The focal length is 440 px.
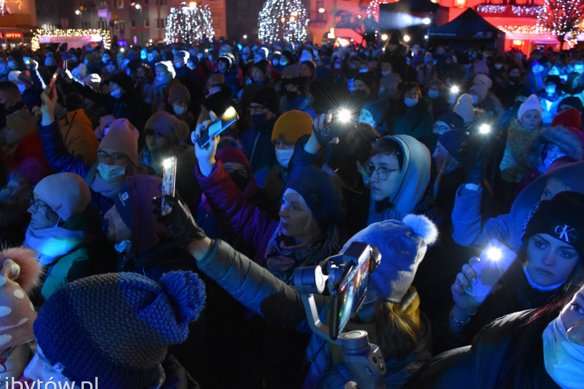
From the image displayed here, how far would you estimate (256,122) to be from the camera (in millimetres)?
5096

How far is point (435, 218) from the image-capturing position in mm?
3045

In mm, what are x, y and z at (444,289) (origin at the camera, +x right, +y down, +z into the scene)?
(909, 570, 2645)

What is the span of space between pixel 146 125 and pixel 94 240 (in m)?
1.78

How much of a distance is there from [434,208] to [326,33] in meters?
44.7

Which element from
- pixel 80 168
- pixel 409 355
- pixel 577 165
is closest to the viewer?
pixel 409 355

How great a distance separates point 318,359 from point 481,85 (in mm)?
7048

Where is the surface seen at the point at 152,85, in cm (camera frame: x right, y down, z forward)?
(-291, -228, 925)

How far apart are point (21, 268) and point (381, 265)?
1.50 m

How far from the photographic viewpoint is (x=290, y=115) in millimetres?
4071

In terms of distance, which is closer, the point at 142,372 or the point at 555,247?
the point at 142,372

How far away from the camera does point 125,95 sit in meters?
6.57

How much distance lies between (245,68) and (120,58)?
493 centimetres

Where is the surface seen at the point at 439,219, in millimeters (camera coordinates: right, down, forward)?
(1018, 172, 3049)

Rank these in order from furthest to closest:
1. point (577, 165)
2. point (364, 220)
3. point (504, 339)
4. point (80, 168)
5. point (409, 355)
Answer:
point (80, 168)
point (364, 220)
point (577, 165)
point (409, 355)
point (504, 339)

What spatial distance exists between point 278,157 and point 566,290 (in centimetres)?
286

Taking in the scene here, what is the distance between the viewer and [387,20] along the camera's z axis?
23.7 meters

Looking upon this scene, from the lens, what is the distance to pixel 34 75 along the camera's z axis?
8.94 meters

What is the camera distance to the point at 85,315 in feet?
4.45

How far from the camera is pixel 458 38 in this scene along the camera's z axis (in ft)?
63.6

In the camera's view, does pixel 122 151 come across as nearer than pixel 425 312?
No

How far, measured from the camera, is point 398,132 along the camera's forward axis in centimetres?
616

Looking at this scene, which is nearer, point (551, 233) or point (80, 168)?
point (551, 233)
